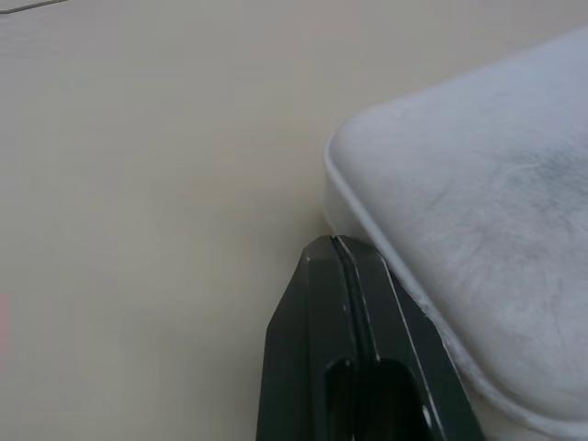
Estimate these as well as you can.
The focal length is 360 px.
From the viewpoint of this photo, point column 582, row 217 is seven centimetres away.
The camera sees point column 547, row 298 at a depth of seven centimetres.
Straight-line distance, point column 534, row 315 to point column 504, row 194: three centimetres.
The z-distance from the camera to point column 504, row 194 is eight centimetres.
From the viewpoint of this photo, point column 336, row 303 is six centimetres away.
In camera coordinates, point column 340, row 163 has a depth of nine centimetres.
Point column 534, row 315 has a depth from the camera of six centimetres.
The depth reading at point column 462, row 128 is nine centimetres.
